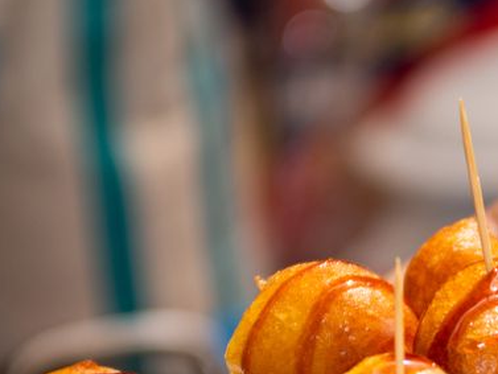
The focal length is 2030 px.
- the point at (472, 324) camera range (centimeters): 39.7
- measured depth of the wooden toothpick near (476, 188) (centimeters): 39.8
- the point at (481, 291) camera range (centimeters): 40.4
